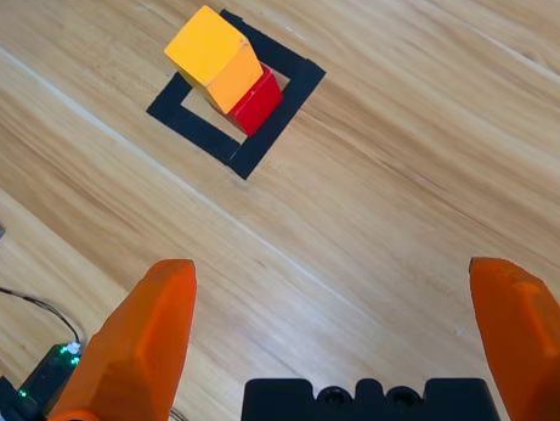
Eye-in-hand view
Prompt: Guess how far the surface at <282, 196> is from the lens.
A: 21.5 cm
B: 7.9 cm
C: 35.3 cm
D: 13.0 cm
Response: C

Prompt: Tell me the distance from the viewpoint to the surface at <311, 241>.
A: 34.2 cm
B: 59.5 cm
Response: A

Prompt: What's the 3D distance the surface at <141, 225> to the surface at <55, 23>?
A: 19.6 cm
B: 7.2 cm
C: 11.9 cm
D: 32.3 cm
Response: A

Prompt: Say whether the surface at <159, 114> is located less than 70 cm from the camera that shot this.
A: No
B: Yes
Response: B

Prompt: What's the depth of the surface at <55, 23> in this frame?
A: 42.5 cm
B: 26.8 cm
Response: A

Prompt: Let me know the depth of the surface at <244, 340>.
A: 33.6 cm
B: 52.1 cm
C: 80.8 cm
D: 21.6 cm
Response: A

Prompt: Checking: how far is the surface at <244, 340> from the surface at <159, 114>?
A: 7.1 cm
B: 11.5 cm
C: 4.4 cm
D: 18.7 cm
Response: D

